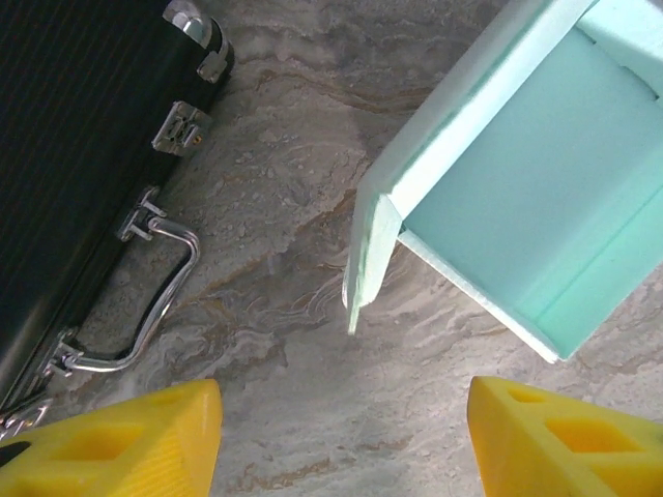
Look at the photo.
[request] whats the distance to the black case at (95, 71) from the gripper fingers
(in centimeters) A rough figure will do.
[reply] 17 cm.
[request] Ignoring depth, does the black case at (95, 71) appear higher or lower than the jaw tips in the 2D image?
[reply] Higher.
